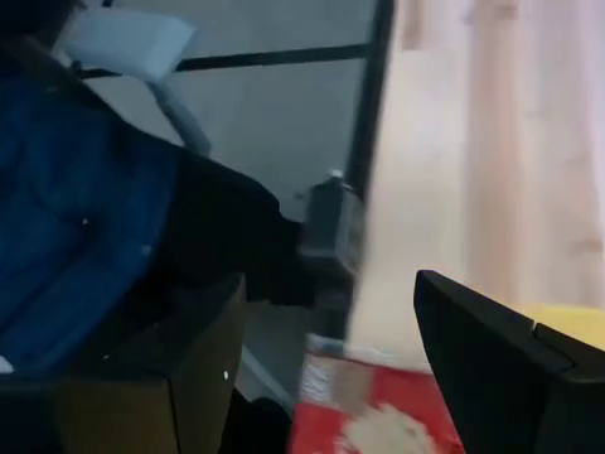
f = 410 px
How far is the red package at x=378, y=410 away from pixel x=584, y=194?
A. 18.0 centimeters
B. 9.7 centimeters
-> A
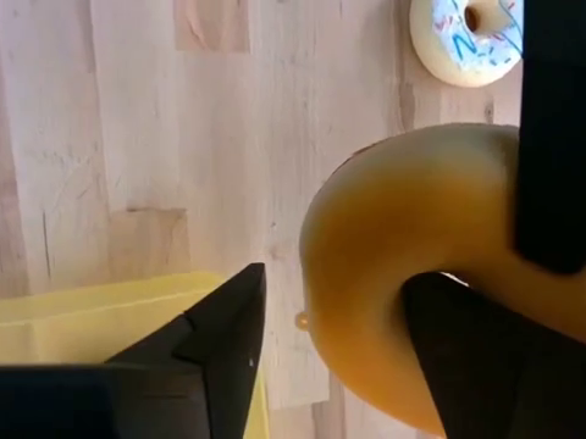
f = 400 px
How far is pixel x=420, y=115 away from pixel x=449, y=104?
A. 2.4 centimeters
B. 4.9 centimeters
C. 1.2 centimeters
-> A
